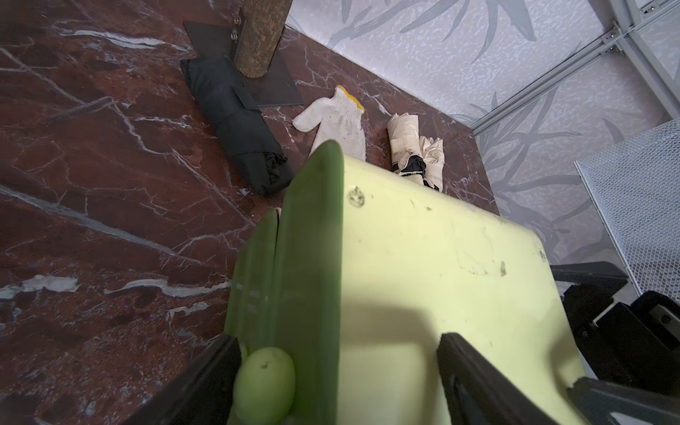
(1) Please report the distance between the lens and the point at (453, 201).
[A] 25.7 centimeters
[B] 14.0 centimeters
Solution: [B]
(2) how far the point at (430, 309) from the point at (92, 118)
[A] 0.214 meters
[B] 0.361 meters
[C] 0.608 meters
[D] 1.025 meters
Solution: [B]
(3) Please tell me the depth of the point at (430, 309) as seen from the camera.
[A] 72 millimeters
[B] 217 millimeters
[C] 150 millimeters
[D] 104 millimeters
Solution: [D]
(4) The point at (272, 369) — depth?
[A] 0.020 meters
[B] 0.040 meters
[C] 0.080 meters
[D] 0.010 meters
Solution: [C]
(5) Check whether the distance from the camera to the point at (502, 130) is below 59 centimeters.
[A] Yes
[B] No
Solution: [B]
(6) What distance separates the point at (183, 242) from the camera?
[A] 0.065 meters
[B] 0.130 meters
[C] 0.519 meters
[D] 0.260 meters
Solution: [D]
